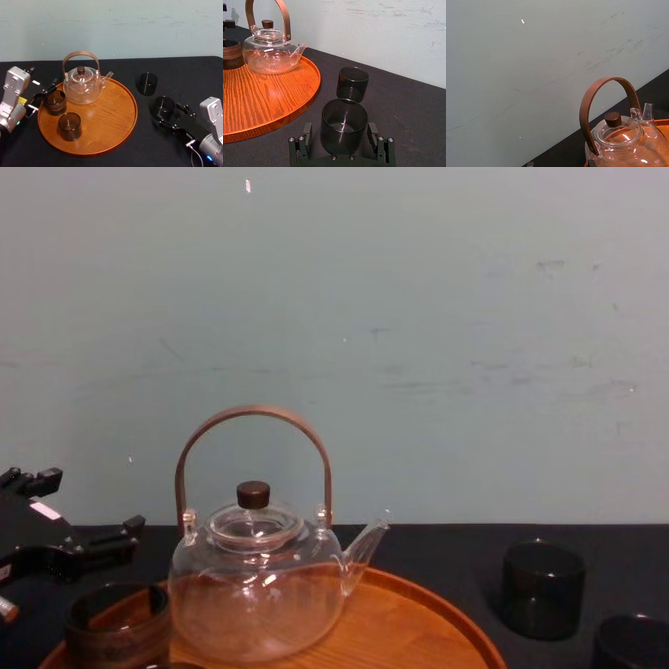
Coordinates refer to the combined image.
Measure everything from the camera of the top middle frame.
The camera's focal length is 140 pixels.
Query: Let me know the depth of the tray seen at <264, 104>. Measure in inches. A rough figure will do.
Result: 11 inches
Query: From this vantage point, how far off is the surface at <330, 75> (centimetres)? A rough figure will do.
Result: 40 centimetres
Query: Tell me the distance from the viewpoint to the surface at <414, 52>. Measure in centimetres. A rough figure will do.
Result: 41 centimetres
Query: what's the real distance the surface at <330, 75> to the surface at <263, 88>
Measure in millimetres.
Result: 177 millimetres
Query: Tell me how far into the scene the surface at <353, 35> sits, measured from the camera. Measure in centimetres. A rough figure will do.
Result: 47 centimetres
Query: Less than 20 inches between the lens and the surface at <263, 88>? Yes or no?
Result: yes
